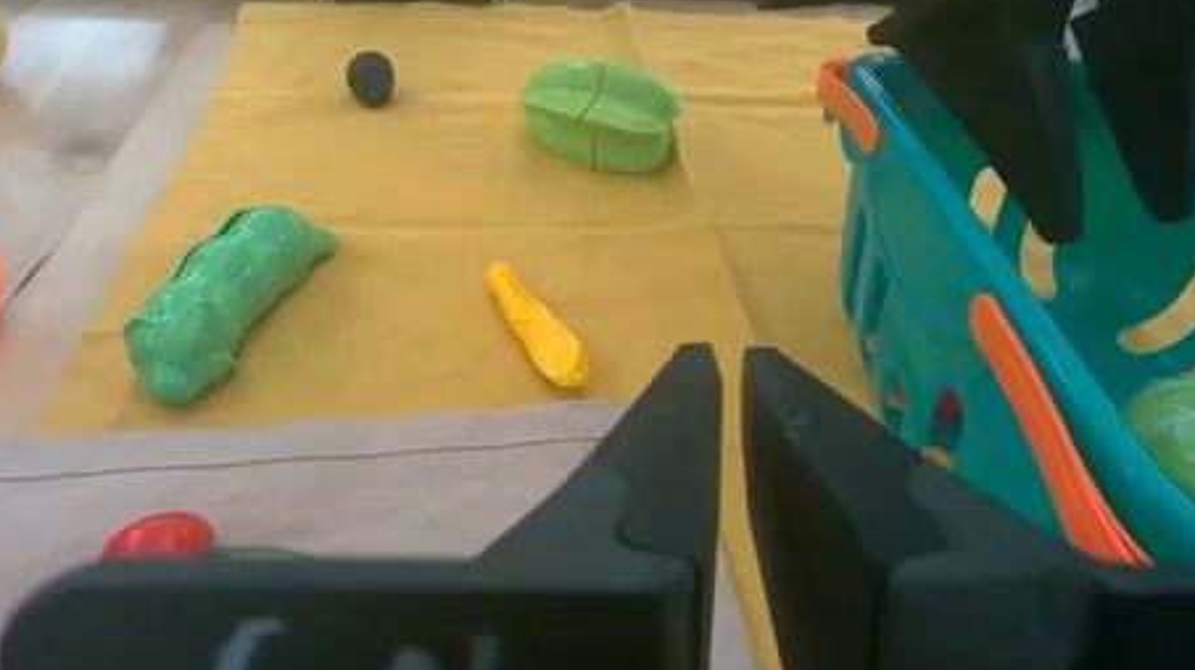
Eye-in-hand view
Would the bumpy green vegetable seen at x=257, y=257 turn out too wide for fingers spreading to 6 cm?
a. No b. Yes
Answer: a
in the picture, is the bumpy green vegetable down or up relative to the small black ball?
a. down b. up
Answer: a
